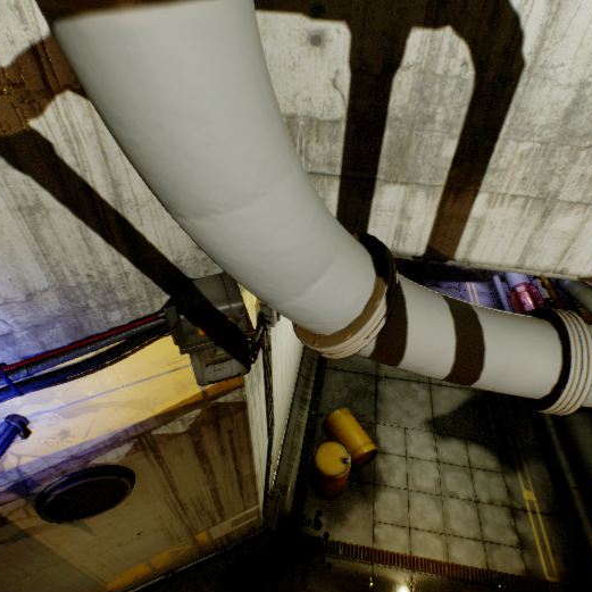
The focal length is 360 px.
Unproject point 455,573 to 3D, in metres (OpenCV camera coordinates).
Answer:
(3.09, 5.34, 6.94)

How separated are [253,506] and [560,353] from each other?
17.9ft

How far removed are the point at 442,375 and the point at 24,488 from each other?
12.2 ft

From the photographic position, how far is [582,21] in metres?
1.42

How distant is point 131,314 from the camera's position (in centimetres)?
270

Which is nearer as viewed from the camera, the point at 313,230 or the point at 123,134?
the point at 123,134

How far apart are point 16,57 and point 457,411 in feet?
34.4

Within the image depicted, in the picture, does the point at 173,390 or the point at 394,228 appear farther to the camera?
the point at 173,390

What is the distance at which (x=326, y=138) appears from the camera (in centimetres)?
193

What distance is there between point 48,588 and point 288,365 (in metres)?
4.42

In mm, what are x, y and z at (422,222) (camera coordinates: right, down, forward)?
(760, -444, 2131)

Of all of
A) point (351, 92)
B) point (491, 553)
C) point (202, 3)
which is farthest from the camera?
point (491, 553)

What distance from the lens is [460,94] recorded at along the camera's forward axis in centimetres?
167

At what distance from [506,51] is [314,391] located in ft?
30.2

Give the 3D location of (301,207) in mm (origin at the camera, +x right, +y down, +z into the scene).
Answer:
(24, -313, 1274)

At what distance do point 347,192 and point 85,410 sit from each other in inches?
108

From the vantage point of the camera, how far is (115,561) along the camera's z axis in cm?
506

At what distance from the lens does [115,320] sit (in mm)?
2677

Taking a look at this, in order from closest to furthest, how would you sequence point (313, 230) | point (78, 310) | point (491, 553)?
point (313, 230) < point (78, 310) < point (491, 553)

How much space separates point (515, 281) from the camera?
1269 centimetres

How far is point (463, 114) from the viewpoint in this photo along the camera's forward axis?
67.8 inches

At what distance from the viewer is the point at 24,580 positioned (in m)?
4.35

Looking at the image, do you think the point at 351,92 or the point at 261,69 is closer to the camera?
the point at 261,69
